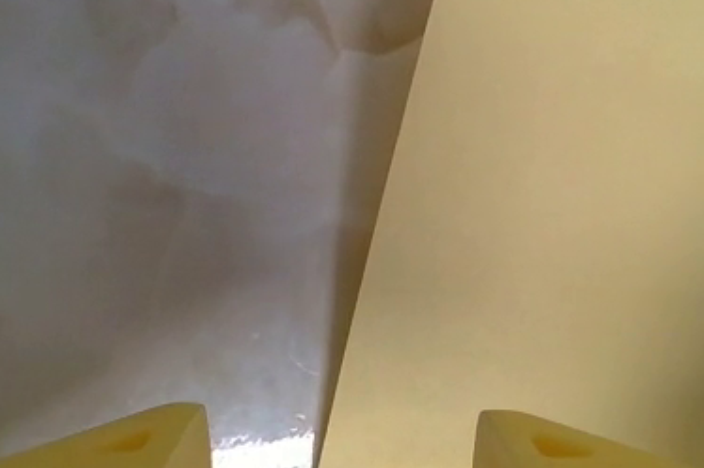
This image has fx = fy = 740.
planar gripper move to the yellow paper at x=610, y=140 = right: 55 mm, up: 12 mm
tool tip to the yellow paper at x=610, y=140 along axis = 70 mm
